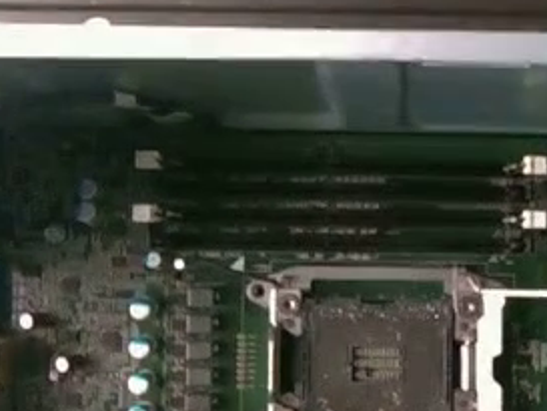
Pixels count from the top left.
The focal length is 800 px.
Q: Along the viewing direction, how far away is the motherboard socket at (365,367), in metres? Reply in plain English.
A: Roughly 0.309 meters from the viewpoint.
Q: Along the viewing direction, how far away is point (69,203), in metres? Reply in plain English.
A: Roughly 0.333 meters from the viewpoint.
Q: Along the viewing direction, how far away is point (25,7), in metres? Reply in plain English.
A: Roughly 0.180 meters from the viewpoint.
